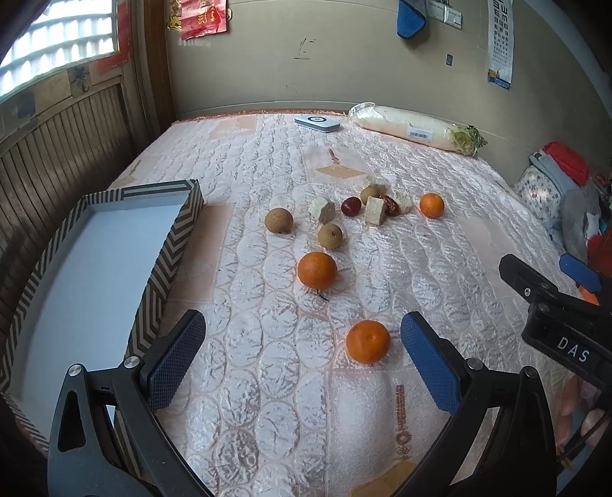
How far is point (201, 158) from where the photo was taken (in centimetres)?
36.7

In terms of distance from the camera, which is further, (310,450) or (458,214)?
(458,214)

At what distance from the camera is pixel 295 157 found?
14.30 inches

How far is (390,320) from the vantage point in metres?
0.18

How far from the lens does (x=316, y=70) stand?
2.033 feet

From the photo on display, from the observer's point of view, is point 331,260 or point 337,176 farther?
point 337,176

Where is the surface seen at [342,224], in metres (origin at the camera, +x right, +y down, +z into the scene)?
(0.045, -0.028, 0.259)

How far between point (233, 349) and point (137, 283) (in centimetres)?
12.4

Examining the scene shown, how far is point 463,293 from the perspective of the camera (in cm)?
19.7

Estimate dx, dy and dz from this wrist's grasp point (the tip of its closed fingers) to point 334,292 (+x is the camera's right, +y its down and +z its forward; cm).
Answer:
(2.7, 0.2, 6.9)

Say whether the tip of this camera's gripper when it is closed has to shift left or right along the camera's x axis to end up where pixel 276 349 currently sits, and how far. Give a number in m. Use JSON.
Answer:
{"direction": "left", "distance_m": 0.019}

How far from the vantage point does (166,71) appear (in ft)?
1.73

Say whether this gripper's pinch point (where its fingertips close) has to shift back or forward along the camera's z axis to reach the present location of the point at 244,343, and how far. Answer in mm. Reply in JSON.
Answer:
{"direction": "forward", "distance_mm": 35}

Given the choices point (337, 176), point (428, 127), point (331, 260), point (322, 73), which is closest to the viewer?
point (331, 260)

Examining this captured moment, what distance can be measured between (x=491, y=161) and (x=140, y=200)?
4.560ft

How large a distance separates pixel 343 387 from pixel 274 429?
5.7 centimetres

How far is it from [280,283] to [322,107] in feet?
2.44

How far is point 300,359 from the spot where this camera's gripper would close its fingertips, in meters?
0.05

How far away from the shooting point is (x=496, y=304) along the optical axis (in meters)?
0.19

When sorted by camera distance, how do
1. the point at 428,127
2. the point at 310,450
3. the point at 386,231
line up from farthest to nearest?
the point at 428,127 → the point at 386,231 → the point at 310,450

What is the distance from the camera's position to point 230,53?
1.782 feet

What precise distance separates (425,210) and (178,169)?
15.14 inches

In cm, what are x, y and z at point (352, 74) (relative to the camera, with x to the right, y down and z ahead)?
(17.1, -60.1, 62.8)

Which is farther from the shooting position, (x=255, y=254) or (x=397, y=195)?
(x=397, y=195)

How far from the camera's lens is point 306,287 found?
20.2 centimetres

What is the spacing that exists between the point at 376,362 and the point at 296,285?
0.09m

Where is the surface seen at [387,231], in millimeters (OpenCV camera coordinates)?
(95, -21, 253)
